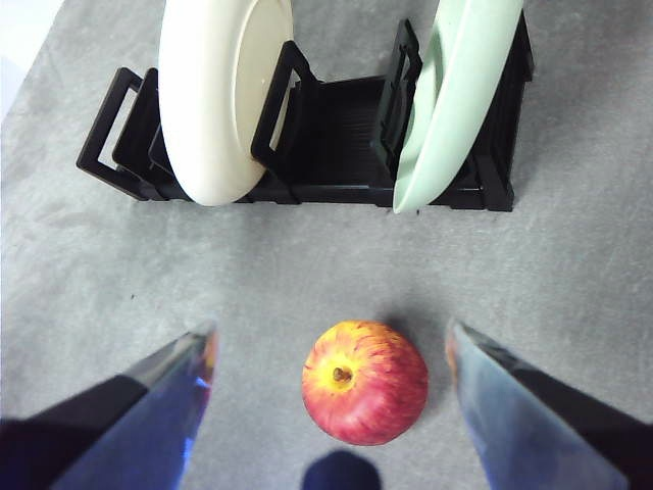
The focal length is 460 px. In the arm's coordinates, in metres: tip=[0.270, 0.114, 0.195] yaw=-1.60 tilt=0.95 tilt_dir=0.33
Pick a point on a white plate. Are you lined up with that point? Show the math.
White plate: pixel (220, 46)
Going straight down, the gripper lands at: (466, 418)
Offset right in the image ≈ -0.084 m
Offset up in the image ≈ 0.188 m
Image right, in the arm's axes = (cos(yaw), sin(yaw)) = (cos(-1.60), sin(-1.60)) = (-0.029, -1.000)
Image up, in the arm's axes = (-sin(yaw), cos(yaw)) = (1.000, -0.029)
Move = offset right * image right + offset up * image up = -0.084 * (-0.029, -1.000) + 0.188 * (1.000, -0.029) = (0.190, 0.079) m
Goal = tip + move = (0.270, 0.114) + (0.190, 0.079) = (0.460, 0.193) m
Distance to move = sqrt(0.190^2 + 0.079^2) = 0.206 m
Lined up (within 0.02 m)? 0.206 >= 0.02, so no
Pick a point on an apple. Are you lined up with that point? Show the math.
Apple: pixel (365, 375)
Going straight down, the gripper lands at: (466, 418)
Offset right in the image ≈ -0.039 m
Offset up in the image ≈ 0.016 m
Image right, in the arm's axes = (cos(yaw), sin(yaw)) = (cos(-1.60), sin(-1.60)) = (-0.029, -1.000)
Image up, in the arm's axes = (-sin(yaw), cos(yaw)) = (1.000, -0.029)
Move = offset right * image right + offset up * image up = -0.039 * (-0.029, -1.000) + 0.016 * (1.000, -0.029) = (0.017, 0.039) m
Goal = tip + move = (0.270, 0.114) + (0.017, 0.039) = (0.287, 0.153) m
Distance to move = sqrt(0.017^2 + 0.039^2) = 0.043 m
Lined up (within 0.02 m)? 0.043 >= 0.02, so no
